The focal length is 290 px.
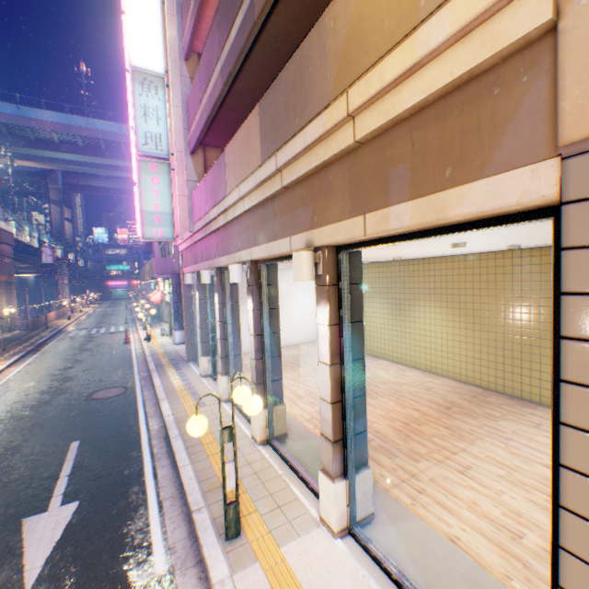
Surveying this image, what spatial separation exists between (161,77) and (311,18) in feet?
32.8

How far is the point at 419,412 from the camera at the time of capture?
8.07 meters

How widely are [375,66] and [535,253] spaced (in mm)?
8004

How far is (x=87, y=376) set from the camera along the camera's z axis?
520 inches

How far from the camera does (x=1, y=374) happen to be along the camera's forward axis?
556 inches

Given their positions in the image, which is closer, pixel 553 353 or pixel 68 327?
pixel 553 353

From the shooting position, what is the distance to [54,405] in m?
10.1

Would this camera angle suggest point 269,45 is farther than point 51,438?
No

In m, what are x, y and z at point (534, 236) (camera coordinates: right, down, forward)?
(4.39, -1.07, 5.40)

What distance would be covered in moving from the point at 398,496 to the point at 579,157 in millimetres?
5421

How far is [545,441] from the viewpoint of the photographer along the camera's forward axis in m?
6.50

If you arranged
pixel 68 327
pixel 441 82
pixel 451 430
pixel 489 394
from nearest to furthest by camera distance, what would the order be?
1. pixel 441 82
2. pixel 451 430
3. pixel 489 394
4. pixel 68 327

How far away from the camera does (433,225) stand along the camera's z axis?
281 centimetres

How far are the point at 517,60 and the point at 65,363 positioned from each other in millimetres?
19956

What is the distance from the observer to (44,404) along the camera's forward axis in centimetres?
1025

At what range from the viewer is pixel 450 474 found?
556 cm

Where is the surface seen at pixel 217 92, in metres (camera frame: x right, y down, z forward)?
(-1.86, -4.88, 7.12)

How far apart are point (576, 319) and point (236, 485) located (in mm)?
4533

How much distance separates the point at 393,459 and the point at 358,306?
377 cm

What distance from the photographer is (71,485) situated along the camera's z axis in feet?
19.7

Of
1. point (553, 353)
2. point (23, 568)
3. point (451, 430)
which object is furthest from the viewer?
point (451, 430)

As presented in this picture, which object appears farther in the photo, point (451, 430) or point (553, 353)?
point (451, 430)

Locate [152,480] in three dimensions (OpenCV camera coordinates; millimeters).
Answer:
(-2910, 3814, 6027)
